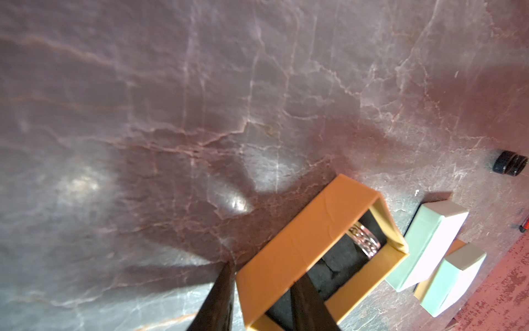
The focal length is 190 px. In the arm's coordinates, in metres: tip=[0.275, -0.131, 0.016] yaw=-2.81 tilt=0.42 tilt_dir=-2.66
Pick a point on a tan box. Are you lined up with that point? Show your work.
Tan box: pixel (328, 217)
Spot straight below the gripper: (260, 264)
Offset right in the picture ~ 0.028 m
Offset up in the picture ~ 0.029 m
Picture right, in the arm's axes = (cos(yaw), sin(yaw)) = (cos(-2.81), sin(-2.81)) = (-0.946, -0.326)
Picture up, in the arm's axes = (-sin(yaw), cos(yaw)) = (0.326, -0.946)
Move = offset right * picture right + offset up * picture up = 0.028 * (-0.946, -0.326) + 0.029 * (0.326, -0.946) = (-0.017, -0.037) m
Goal = tip + move = (0.275, -0.131) + (-0.017, -0.037) = (0.258, -0.168) m
Length of the move = sqrt((-0.017)**2 + (-0.037)**2) = 0.041 m
Lined up (within 0.02 m)? 0.041 >= 0.02, so no
